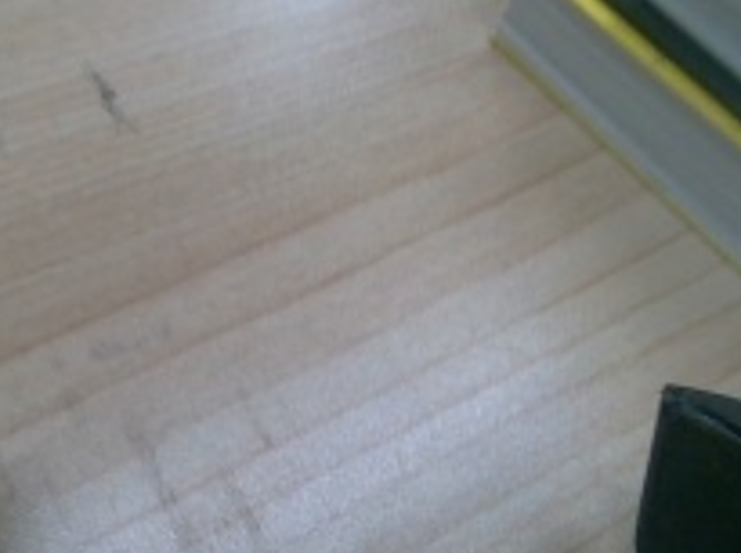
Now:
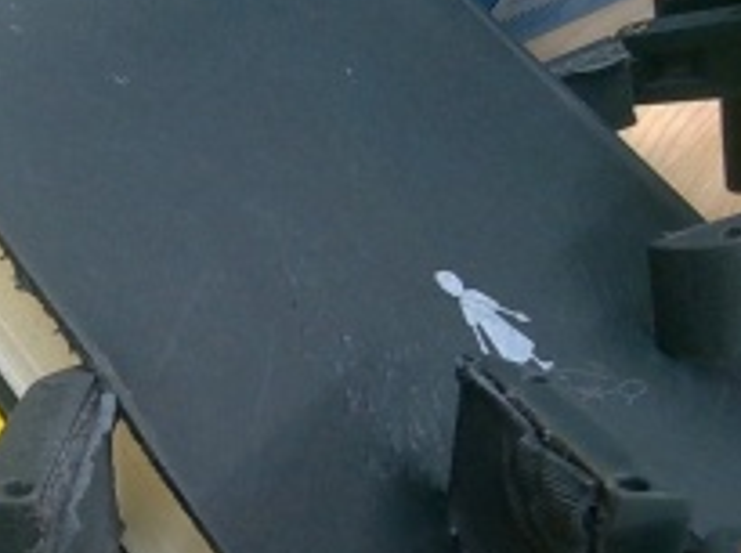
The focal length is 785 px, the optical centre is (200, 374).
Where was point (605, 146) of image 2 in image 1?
out of view
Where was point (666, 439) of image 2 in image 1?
out of view
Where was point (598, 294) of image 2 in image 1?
out of view
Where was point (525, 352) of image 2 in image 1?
out of view
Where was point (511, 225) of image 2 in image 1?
out of view
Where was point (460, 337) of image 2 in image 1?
out of view
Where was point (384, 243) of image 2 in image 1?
out of view
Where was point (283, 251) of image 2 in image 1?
out of view
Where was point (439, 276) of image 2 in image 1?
out of view
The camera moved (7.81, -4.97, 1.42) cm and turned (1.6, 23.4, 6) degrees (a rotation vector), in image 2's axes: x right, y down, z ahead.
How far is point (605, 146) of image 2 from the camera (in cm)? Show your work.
Match in image 1: out of view, so can't triangulate
Depth ≈ 16.5 cm
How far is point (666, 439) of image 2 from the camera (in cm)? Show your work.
Match in image 1: out of view, so can't triangulate
Depth ≈ 12.2 cm
